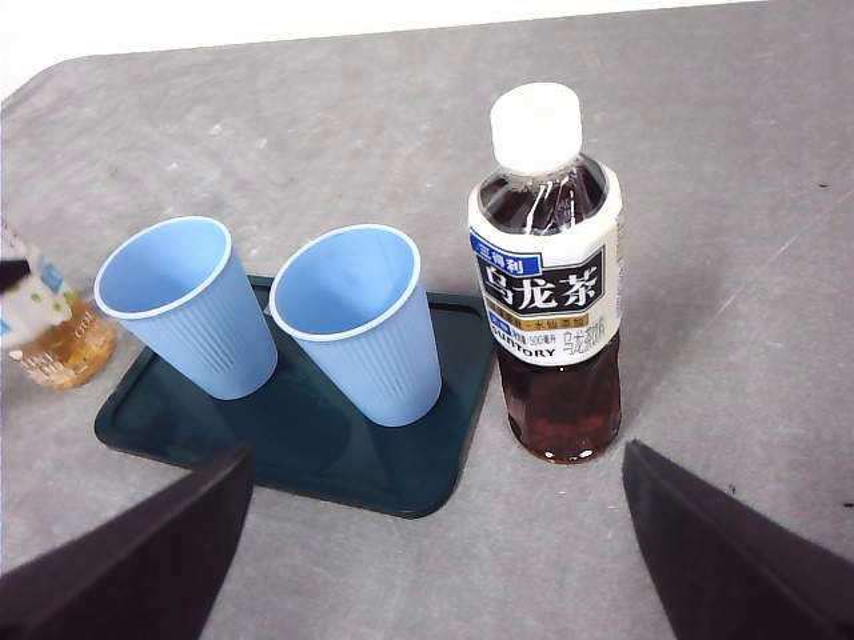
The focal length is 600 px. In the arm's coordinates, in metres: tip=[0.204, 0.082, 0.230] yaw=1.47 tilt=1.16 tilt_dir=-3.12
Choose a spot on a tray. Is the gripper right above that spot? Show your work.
Tray: at (286, 448)
Where the gripper would land: below the picture
Offset right in the picture ~ -0.153 m
Offset up in the picture ~ 0.143 m
Picture right, in the arm's axes = (cos(yaw), sin(yaw)) = (cos(1.47), sin(1.47)) = (0.101, 0.995)
Picture up, in the arm's axes = (-sin(yaw), cos(yaw)) = (-0.995, 0.101)
Move = offset right * picture right + offset up * picture up = -0.153 * (0.101, 0.995) + 0.143 * (-0.995, 0.101) = (-0.158, -0.138) m
Target = tip + move = (0.204, 0.082) + (-0.158, -0.138) = (0.046, -0.056) m
Length of the move = sqrt((-0.158)**2 + (-0.138)**2) = 0.210 m
Lined up (within 0.02 m)? 0.210 >= 0.02, so no
